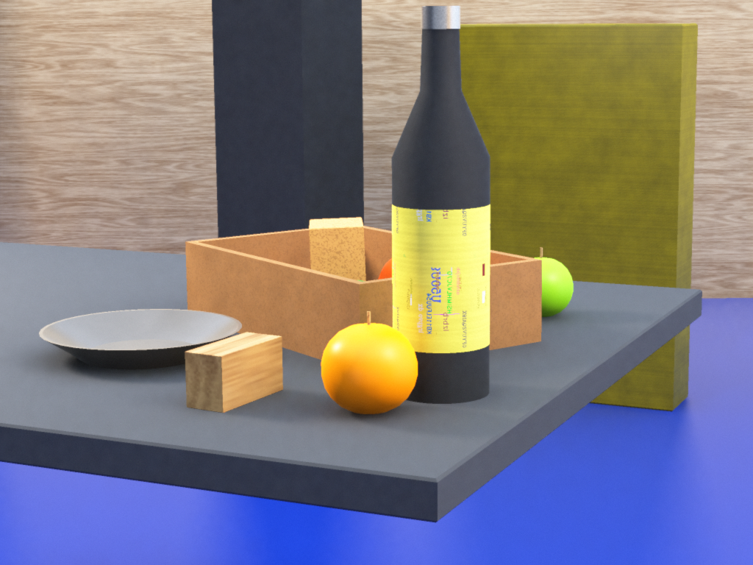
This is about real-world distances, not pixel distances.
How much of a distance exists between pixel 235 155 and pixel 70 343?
241.8 cm

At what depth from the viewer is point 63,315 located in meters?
1.552

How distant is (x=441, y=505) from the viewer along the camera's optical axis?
1.017 m

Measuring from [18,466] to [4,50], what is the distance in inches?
76.78

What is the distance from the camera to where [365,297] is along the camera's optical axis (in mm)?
1294

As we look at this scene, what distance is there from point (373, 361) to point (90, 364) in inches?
12.34

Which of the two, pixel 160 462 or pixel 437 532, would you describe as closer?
pixel 160 462

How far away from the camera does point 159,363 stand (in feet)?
4.315

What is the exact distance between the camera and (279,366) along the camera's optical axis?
1.237 meters

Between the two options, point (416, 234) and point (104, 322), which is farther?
point (104, 322)

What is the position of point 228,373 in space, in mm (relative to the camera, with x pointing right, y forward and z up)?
(-112, 1178, -69)

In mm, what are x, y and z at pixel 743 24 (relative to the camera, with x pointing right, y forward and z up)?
(1138, 4829, 799)

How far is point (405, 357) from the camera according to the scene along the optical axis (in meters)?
1.148

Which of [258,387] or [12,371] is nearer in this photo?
[258,387]

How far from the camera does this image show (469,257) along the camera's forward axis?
1.183 m

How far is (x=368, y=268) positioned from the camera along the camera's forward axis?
5.297ft

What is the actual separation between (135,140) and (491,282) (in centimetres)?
360.8
